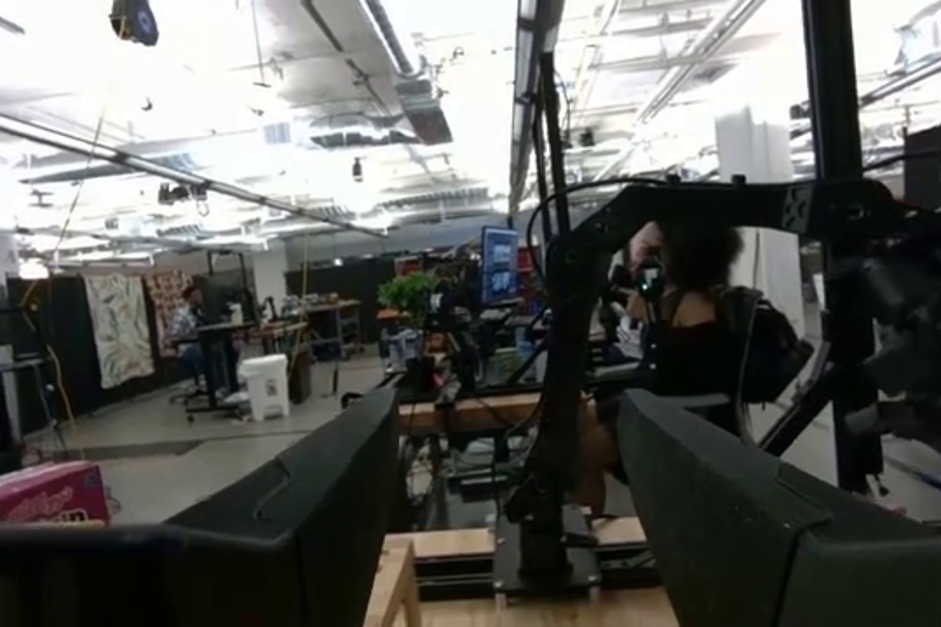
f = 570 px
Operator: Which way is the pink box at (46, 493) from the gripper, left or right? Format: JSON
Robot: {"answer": "left"}
